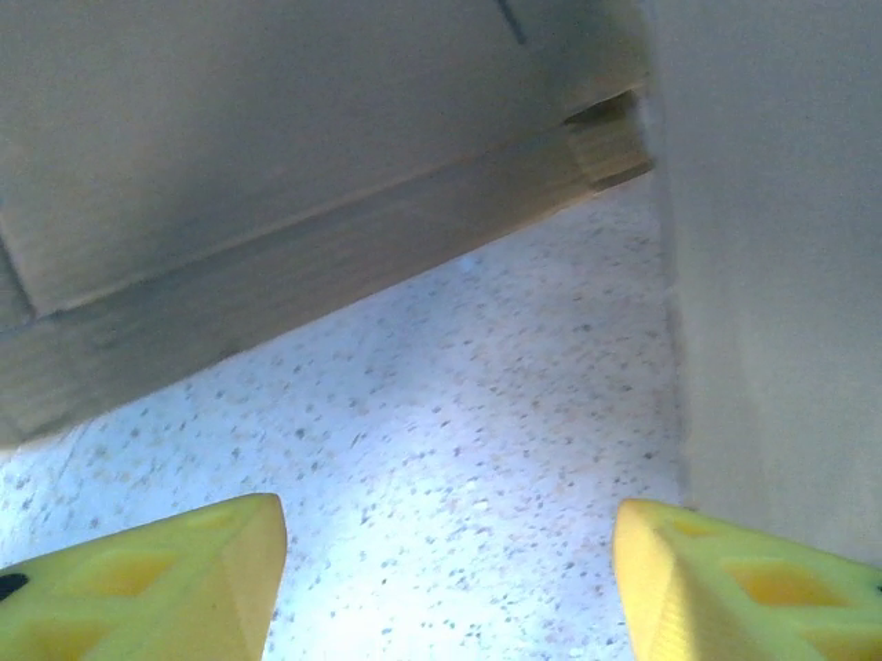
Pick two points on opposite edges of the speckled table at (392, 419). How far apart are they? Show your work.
Actual size ≈ 27.7 cm
Endpoints: (97, 419), (675, 419)
Apparent size = 675 − 97 = 578 px
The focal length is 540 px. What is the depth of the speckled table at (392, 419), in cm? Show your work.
Depth = focal length × actual size ÷ apparent size = 540 × 27.7 ÷ 578 = 25.9 cm
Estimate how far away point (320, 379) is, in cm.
24.6
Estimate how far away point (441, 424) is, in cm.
25.5
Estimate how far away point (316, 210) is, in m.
0.260
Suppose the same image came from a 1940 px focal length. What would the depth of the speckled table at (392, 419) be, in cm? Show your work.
Depth = focal length × actual size ÷ apparent size = 1940 × 27.7 ÷ 578 = 93.0 cm
